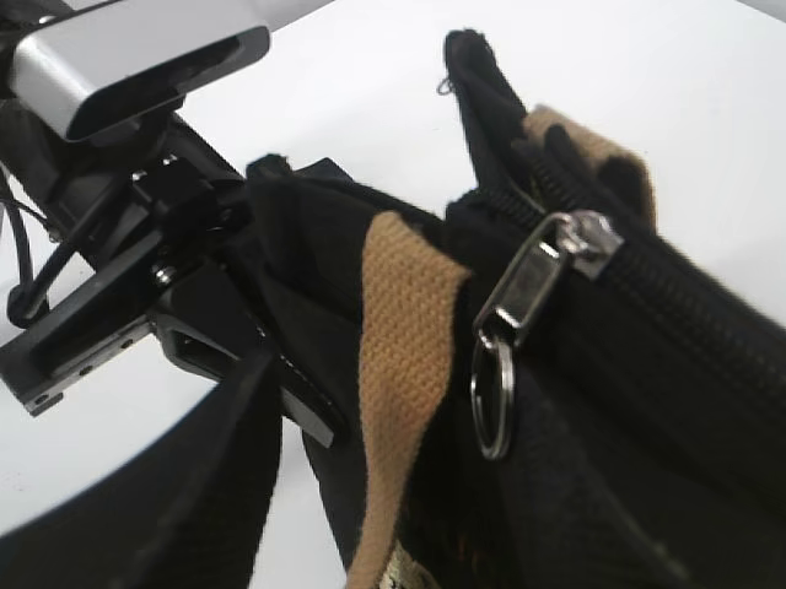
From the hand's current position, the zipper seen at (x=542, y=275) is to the right.
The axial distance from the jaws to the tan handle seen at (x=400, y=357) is 1.3cm.
